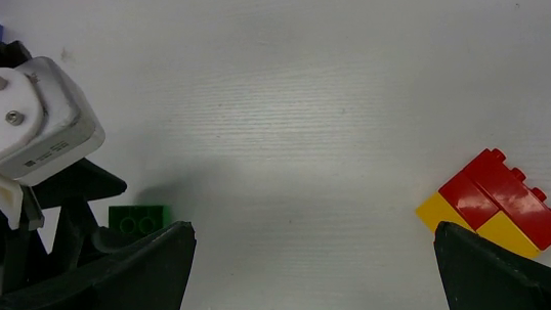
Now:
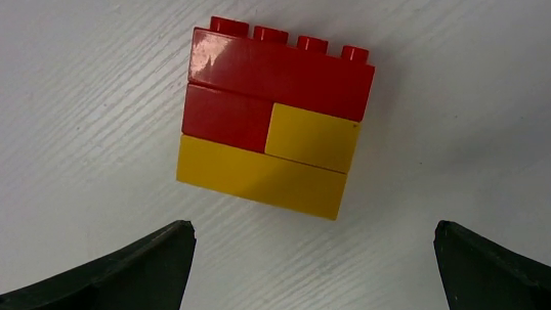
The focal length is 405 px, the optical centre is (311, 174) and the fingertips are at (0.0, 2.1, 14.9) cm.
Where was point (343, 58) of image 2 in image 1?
out of view
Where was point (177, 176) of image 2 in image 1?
[416, 209]
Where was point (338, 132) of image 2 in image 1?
[525, 248]
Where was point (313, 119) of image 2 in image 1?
[515, 232]
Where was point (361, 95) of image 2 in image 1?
out of view
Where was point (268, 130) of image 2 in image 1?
[486, 221]
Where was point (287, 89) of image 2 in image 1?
[512, 208]
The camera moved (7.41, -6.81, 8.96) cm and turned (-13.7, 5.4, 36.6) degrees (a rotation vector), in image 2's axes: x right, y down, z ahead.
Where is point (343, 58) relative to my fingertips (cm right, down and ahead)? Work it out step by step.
In image 1: out of view, so can't triangulate
Depth ~ 13.4 cm
Right of the camera = (x - centre x) * depth / focal length = (343 - 311) * 13.4 / 405 = 1.1 cm
Down from the camera = (y - centre y) * depth / focal length = (58 - 174) * 13.4 / 405 = -3.8 cm
From the fingertips = (right, down, depth) - fingertips = (1.1, -3.8, 13.4) - (0.0, 2.1, 14.9) = (1.1, -5.9, -1.5) cm
Is that point where the fingertips would close? no
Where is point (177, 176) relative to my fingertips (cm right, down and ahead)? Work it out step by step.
In image 1: (416, 209)
Lens distortion: small
Without the rotation = (416, 209) rotated by (13.7, -5.4, -36.6) degrees = (351, 60)
Shift in x = 351 - 177 = 174 px
Pixels from centre = 351 - 311 = 40 px
Depth = (focal length * move right - pixels from centre * move ahead) / shift = (405 * 7.41 - 40 * 8.96) / 174 = (3001.05 - 358.4) / 174 = 2642.65 / 174 = 15.2 cm
Right of the camera = (x - centre x) * depth / focal length = (177 - 311) * 15.2 / 405 = -5.0 cm
Down from the camera = (y - centre y) * depth / focal length = (176 - 174) * 15.2 / 405 = 0.1 cm
From the fingertips = (right, down, depth) - fingertips = (-5.0, 0.1, 15.2) - (0.0, 2.1, 14.9) = (-5.0, -2.0, 0.3) cm
Is that point where the fingertips would close? no
